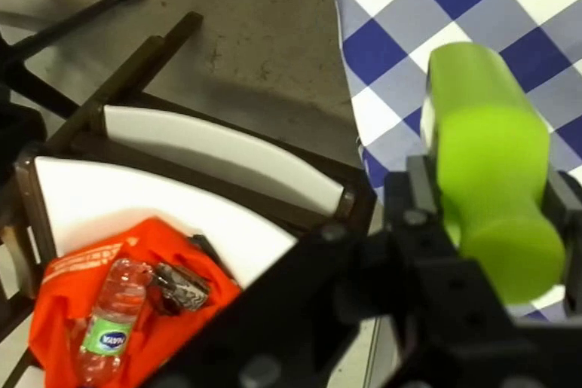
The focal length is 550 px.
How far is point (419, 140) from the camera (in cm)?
46.8
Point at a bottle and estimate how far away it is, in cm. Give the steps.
Location: (121, 297)
Opposite edges: (89, 323), (127, 338)
Apparent size = sqrt((127 - 89)^2 + (338 - 323)^2) = 41 px
Actual size: about 6.0 cm
Depth = focal length * actual size / apparent size = 550 * 6.0 / 41 = 80.5 cm
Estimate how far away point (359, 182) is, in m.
0.965
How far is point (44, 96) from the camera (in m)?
1.312
